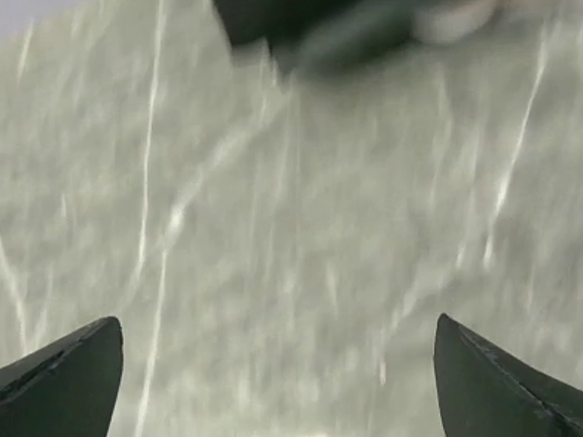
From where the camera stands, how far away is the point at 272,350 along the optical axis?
0.360 metres

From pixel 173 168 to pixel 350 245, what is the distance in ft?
0.510

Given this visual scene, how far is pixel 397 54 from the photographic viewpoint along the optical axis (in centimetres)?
42.1

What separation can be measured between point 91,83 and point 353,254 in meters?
0.290

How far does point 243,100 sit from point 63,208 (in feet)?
0.546

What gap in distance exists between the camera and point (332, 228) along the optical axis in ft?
1.250

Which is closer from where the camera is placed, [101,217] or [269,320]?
[269,320]

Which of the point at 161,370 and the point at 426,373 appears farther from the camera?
the point at 161,370

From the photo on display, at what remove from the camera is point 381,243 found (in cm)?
36.6

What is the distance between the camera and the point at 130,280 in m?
0.416

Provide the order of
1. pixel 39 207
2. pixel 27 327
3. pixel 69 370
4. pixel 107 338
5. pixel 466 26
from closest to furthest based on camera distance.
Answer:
1. pixel 69 370
2. pixel 107 338
3. pixel 466 26
4. pixel 27 327
5. pixel 39 207

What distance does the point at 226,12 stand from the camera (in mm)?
362

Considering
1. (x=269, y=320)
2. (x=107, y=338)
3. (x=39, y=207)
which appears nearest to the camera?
(x=107, y=338)

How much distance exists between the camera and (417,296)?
34.5 cm

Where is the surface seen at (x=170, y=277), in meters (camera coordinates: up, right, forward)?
(-0.041, -0.084, 0.406)

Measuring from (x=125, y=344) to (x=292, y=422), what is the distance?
133mm

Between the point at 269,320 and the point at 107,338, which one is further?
the point at 269,320

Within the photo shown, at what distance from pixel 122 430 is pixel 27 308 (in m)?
0.131

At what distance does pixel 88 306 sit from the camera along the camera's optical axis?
41.9 cm

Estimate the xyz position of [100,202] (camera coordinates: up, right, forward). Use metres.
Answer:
(0.012, -0.148, 0.455)

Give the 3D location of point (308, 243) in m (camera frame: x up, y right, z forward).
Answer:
(-0.016, 0.011, 0.382)

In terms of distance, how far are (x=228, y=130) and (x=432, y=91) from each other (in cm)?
14.9

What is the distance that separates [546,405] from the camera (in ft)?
0.284
